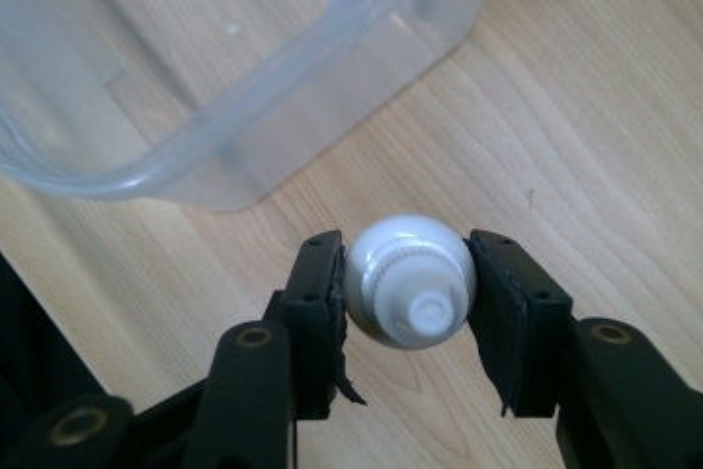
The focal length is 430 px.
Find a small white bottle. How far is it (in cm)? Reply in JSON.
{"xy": [409, 282], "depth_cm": 7.9}
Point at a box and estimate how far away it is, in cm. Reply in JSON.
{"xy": [170, 100], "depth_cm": 20.7}
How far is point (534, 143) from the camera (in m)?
0.206
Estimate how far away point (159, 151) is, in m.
0.206
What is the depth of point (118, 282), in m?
0.204
